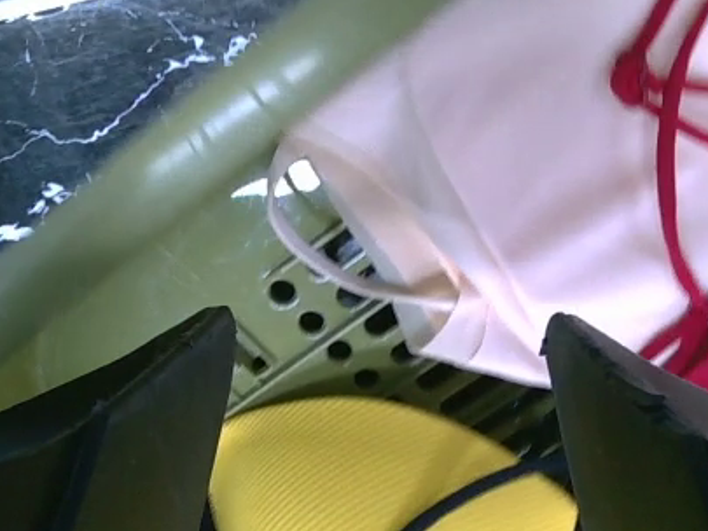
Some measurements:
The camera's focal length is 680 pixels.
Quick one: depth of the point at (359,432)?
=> 228 millimetres.
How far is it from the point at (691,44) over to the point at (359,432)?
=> 153 millimetres.
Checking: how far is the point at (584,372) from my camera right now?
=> 125 millimetres.
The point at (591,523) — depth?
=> 120 millimetres.
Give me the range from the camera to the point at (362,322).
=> 228 millimetres.
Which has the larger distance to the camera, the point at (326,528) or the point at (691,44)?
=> The point at (326,528).
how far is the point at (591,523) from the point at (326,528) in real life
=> 121 millimetres.
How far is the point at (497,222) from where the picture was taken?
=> 188 millimetres.
